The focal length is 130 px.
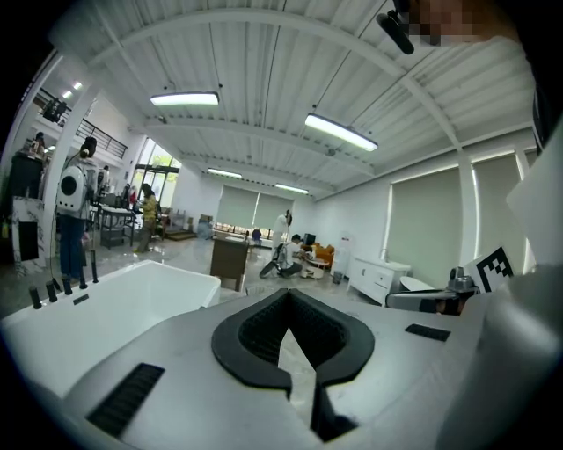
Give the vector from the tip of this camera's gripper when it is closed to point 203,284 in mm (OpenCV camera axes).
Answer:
(-678, 433, 825)

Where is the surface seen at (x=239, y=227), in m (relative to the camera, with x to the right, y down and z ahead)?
(-1.805, 0.096, 5.049)

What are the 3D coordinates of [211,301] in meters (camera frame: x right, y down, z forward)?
(-0.472, 0.486, 0.717)

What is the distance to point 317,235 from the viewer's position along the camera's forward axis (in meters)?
5.591

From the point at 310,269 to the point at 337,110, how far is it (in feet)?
10.738

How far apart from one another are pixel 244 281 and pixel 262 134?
2734 mm

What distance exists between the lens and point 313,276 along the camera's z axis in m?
3.034

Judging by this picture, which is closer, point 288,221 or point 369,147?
point 369,147

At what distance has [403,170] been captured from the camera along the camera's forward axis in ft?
7.373

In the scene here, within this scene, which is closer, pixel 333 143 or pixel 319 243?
pixel 333 143

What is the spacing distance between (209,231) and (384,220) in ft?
19.222

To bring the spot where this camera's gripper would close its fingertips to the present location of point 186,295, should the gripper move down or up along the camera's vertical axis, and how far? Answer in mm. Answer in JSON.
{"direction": "down", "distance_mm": 528}

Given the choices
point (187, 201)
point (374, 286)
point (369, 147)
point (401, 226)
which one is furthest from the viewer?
point (187, 201)

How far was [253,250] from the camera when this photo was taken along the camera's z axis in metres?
5.034

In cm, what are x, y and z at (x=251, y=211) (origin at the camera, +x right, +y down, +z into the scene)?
(-137.7, -53.1, 516.6)

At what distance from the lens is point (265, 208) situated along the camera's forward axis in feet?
17.194

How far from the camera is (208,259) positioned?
2.865 meters

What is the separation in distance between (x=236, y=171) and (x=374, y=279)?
16.395 ft

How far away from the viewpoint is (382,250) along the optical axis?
8.346 ft

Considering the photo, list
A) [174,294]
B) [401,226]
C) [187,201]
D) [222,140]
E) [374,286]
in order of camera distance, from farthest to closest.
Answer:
[187,201], [222,140], [401,226], [374,286], [174,294]

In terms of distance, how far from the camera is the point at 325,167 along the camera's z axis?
133.87 inches

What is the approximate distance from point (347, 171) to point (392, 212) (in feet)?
5.225

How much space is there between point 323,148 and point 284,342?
122.97 inches

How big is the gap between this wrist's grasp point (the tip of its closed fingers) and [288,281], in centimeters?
279.7

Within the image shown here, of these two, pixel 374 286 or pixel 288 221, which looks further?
pixel 288 221

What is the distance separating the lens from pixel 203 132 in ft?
8.001

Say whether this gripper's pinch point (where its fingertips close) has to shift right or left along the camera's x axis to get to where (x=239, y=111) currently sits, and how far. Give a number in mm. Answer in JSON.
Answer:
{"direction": "left", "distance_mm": 805}
